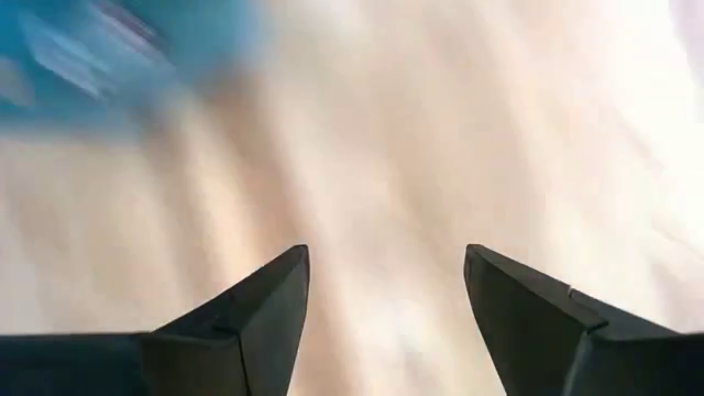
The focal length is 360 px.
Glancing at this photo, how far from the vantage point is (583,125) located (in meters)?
0.19

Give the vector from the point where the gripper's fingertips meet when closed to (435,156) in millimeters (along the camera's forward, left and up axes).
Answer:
(94, -32, 42)

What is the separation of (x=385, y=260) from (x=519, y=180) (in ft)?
0.28

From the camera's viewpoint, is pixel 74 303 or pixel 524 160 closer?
pixel 524 160

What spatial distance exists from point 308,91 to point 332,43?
0.03 meters

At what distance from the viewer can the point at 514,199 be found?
19.7 cm

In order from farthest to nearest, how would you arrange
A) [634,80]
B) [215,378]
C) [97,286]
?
1. [97,286]
2. [634,80]
3. [215,378]

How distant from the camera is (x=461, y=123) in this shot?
0.20 metres

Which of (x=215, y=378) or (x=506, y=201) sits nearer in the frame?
(x=215, y=378)

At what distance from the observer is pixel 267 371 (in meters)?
0.07

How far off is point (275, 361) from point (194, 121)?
0.623ft

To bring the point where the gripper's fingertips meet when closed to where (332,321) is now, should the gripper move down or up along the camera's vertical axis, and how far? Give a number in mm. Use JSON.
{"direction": "down", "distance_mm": 55}

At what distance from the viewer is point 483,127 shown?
0.653 ft

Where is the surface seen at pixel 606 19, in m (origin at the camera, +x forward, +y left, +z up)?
(0.190, -0.132, 0.096)

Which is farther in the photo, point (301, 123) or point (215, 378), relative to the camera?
point (301, 123)

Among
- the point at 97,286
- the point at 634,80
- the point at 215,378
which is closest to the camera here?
the point at 215,378

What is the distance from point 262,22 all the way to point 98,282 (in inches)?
7.81

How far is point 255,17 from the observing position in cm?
21.6

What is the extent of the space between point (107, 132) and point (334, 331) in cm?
19.4

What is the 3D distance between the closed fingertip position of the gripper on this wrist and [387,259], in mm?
100

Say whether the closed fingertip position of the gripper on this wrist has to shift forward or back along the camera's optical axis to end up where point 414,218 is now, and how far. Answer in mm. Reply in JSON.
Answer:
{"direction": "forward", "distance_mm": 96}

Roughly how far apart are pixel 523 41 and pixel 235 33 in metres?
0.17

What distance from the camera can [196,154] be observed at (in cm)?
22.2

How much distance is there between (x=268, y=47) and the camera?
0.21m

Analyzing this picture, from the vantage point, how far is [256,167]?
21.7cm

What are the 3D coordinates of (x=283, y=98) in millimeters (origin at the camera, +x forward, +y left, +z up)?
(214, 46, 60)

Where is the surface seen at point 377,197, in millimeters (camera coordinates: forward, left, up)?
(208, -11, 0)
